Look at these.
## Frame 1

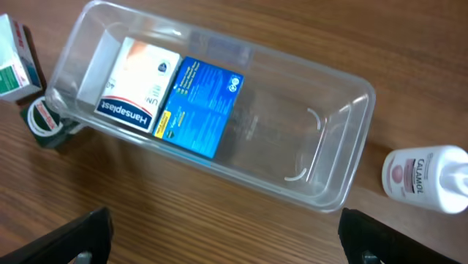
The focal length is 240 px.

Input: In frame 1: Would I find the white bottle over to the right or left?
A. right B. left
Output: A.
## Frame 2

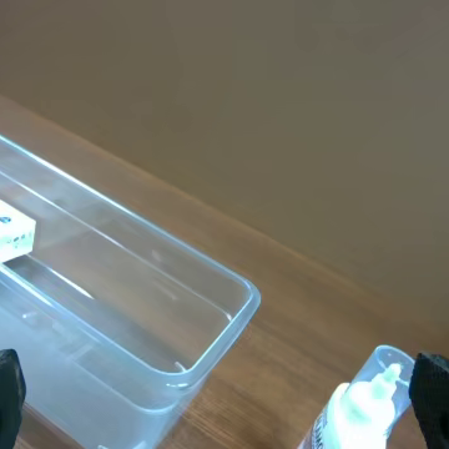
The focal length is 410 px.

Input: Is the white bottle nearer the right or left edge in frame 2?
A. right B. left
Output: A.
